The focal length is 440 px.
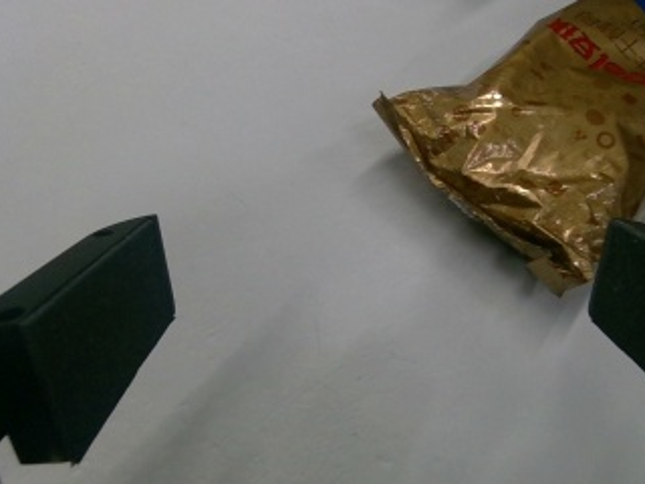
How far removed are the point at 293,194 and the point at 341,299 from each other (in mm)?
46

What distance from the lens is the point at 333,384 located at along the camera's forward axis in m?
0.124

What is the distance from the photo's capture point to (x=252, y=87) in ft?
0.647

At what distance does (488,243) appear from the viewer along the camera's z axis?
5.97 inches

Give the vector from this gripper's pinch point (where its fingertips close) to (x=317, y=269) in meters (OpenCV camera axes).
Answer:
(-0.019, 0.007, 0.034)

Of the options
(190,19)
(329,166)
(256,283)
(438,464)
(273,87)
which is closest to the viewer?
(438,464)

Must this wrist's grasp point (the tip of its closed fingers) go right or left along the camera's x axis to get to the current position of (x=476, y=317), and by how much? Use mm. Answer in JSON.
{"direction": "right", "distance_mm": 32}

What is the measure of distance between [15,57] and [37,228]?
10.4 cm

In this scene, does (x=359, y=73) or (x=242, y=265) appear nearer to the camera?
(x=242, y=265)

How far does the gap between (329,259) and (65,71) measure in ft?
0.498

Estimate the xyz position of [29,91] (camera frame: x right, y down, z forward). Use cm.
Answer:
(-12.4, -6.4, 19.3)

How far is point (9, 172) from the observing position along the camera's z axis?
6.57 inches

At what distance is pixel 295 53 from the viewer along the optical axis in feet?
0.696

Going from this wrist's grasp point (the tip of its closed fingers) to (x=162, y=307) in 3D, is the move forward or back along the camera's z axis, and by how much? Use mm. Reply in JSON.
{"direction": "back", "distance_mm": 19}

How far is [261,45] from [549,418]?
19.8 centimetres

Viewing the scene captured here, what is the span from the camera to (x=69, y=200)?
160 mm

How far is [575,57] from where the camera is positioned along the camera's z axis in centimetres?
15.9

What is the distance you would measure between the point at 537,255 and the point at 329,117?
0.334 ft

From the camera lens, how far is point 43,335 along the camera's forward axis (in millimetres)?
61

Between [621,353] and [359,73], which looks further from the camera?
[359,73]

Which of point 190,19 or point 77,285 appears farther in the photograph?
point 190,19

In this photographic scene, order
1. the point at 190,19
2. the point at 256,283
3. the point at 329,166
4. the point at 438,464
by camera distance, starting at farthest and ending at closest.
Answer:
1. the point at 190,19
2. the point at 329,166
3. the point at 256,283
4. the point at 438,464

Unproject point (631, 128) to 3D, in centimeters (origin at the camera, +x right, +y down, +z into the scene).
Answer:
(10.5, -3.9, 14.2)

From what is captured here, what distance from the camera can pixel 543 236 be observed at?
12.9 centimetres

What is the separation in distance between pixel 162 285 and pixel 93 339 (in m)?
0.022

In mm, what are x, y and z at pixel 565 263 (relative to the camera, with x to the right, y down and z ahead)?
(73, 6, 126)

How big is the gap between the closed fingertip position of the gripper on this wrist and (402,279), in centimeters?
3.5
